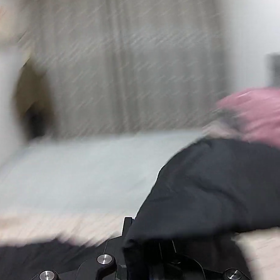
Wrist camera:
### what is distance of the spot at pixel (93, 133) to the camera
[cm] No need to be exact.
242 cm

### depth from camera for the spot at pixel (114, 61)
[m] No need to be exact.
2.21 m

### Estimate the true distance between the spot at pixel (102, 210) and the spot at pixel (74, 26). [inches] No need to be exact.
98 in

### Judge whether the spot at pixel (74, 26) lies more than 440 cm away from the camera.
No

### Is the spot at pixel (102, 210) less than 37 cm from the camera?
No

